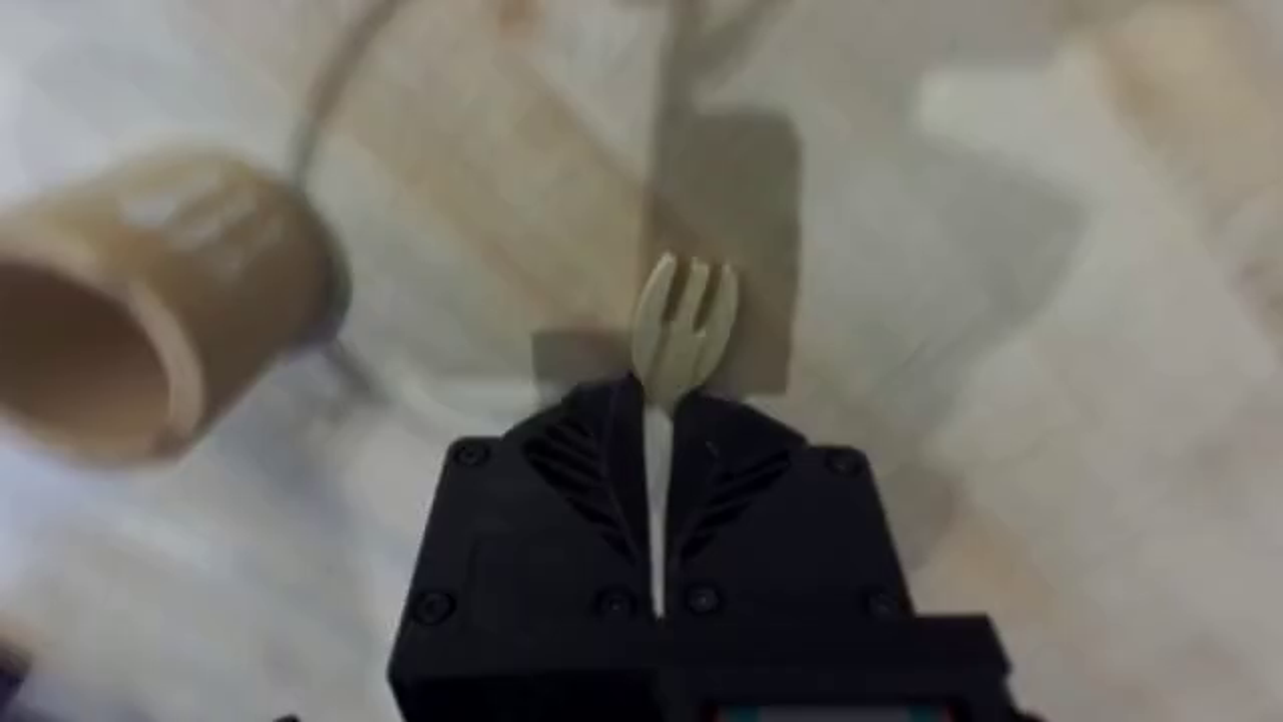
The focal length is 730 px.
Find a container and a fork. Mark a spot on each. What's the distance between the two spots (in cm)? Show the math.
Container: pixel (153, 301), depth ≈ 13.4 cm
Fork: pixel (678, 345), depth ≈ 20.3 cm
Gap in the image plane ≈ 9.9 cm
Depth gap = 20.3 − 13.4 = 6.9 cm
Straight-line distance = √(gap in the image plane² + depth gap²) = √(9.9² + 6.9²) = 12.1 cm
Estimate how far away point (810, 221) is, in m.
0.18
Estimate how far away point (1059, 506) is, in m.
0.22
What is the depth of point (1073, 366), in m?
0.20
